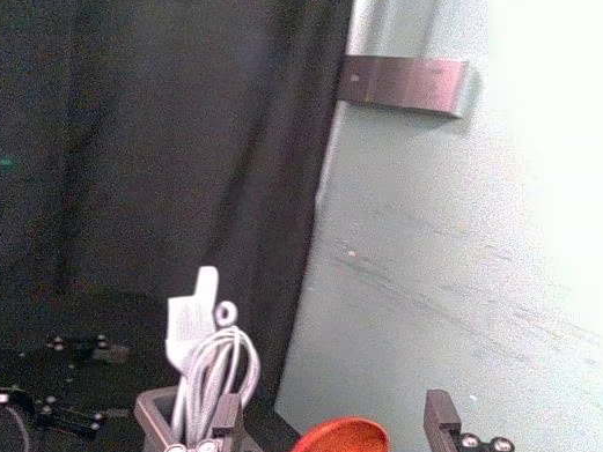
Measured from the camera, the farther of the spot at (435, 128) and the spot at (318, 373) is the spot at (318, 373).
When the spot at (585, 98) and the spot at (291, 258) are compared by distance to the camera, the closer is the spot at (585, 98).
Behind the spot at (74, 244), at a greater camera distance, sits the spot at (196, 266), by 140 millimetres.
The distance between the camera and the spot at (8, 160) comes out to 712 millimetres.
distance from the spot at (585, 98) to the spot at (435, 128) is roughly 235 millimetres
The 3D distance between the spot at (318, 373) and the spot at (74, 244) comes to 565 millimetres.
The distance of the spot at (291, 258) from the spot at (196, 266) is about 204 millimetres.
